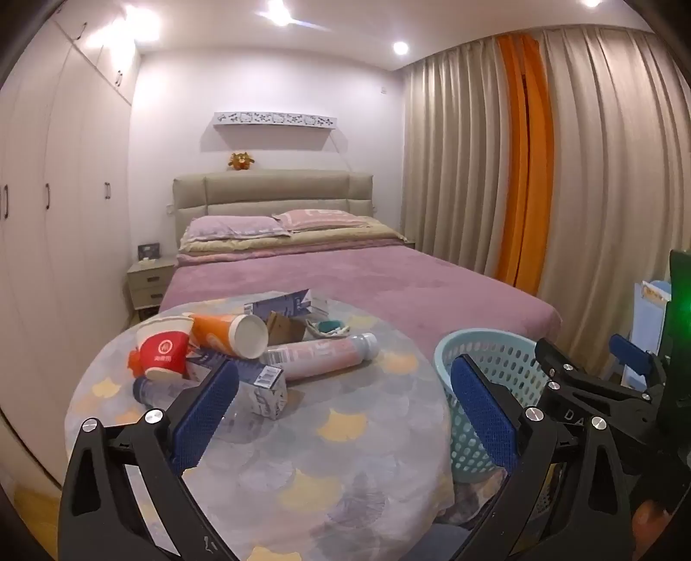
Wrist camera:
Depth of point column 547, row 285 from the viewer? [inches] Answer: About 57.5 in from the camera.
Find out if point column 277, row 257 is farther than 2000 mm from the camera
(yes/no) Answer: No.
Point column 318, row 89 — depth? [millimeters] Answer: Looks like 2104 mm.
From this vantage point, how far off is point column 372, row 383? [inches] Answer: Approximately 13.3 in.
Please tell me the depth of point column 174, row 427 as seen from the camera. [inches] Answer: 2.5 in.
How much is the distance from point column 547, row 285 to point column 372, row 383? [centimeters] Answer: Approximately 177.8 cm.
